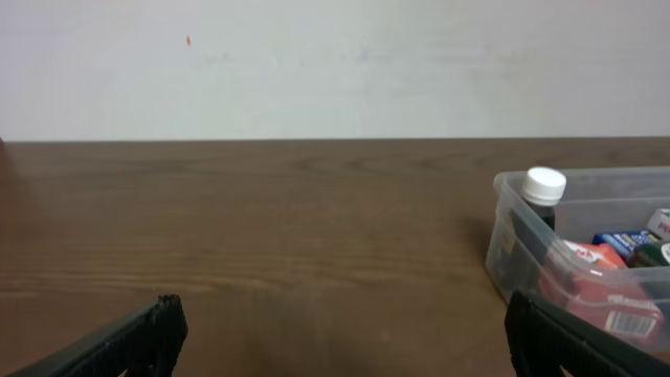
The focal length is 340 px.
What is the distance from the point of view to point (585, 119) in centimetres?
62.5

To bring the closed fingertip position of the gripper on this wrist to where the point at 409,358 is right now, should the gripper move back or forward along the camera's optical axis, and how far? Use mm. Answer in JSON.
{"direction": "forward", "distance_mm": 165}

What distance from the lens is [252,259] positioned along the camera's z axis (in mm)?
351

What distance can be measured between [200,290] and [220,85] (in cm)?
36.7

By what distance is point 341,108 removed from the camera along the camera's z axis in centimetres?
59.0

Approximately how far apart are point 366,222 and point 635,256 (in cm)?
25.4

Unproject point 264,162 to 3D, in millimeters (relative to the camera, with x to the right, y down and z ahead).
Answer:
(-116, -41, 535)

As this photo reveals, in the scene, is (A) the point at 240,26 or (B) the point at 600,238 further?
(A) the point at 240,26

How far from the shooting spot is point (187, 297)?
12.05 inches

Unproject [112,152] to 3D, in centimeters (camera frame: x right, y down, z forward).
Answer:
(-37.5, -6.1, 56.1)

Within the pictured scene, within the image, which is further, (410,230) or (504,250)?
(410,230)

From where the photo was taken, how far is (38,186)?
1.526ft

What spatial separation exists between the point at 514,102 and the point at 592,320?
0.45 meters

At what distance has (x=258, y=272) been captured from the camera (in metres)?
0.34

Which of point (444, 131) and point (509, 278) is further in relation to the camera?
point (444, 131)

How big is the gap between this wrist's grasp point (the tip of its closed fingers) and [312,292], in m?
0.23

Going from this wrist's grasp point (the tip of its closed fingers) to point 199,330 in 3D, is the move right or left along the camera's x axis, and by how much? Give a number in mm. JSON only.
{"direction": "left", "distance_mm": 113}

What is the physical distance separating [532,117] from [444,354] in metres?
0.52

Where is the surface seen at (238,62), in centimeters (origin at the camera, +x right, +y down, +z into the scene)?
(-16.0, -20.3, 54.3)

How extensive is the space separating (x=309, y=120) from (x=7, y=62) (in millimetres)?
477

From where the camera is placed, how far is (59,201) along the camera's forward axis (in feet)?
1.43

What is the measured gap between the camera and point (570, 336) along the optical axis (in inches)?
2.72

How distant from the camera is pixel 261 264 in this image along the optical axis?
0.34m

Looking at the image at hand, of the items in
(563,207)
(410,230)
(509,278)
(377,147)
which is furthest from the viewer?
(377,147)

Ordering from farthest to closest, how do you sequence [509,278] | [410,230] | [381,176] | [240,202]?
[381,176] → [240,202] → [410,230] → [509,278]

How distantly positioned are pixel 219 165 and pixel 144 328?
0.47m

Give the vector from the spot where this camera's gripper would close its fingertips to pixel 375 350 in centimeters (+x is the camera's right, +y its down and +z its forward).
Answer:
(3.0, 9.3, 17.1)
